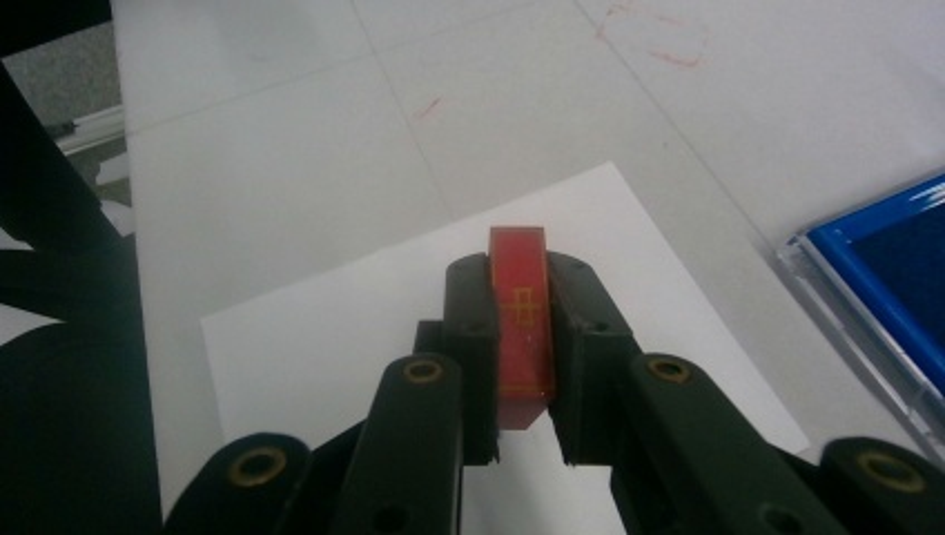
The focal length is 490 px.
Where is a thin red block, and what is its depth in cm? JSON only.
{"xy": [520, 335], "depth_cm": 8.8}
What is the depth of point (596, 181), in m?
0.172
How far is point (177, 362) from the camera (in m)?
0.151
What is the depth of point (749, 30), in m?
0.202
